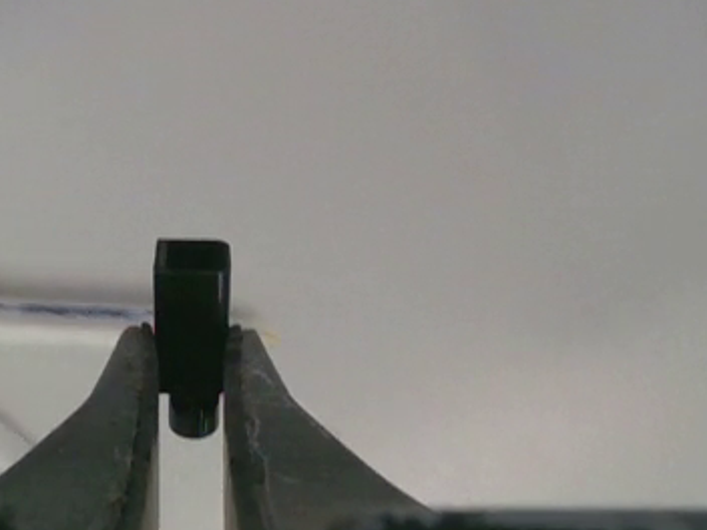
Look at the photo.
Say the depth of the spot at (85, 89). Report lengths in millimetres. I'd say 232 millimetres.
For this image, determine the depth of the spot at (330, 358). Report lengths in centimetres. Somewhere near 26.7 centimetres.
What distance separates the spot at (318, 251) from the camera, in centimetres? It's 26.1 centimetres away.
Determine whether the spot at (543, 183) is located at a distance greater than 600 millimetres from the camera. Nope
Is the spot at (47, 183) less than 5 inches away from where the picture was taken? Nope
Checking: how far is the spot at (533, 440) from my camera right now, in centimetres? 29.4 centimetres or so.
